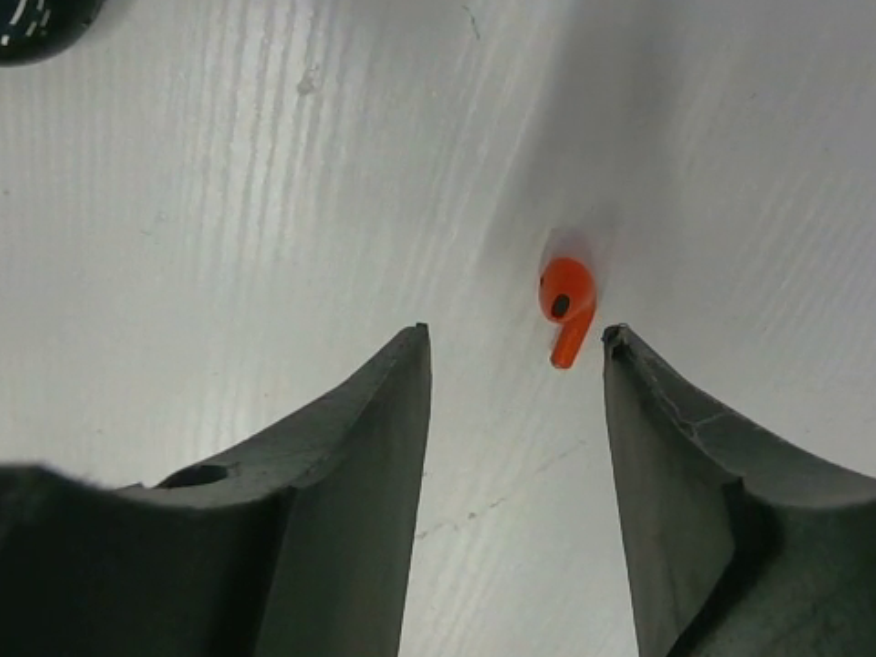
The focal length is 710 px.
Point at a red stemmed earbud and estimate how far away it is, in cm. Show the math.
Location: (568, 298)
Opposite edges: (544, 312), (594, 312)
Apparent span = 594 - 544 = 50 px
Real span ~ 1.3 cm
Distance from the camera = focal length * real span / apparent span = 710 * 1.3 / 50 = 18.5 cm
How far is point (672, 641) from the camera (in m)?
0.081
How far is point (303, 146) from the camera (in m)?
0.166
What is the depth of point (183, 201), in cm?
17.3
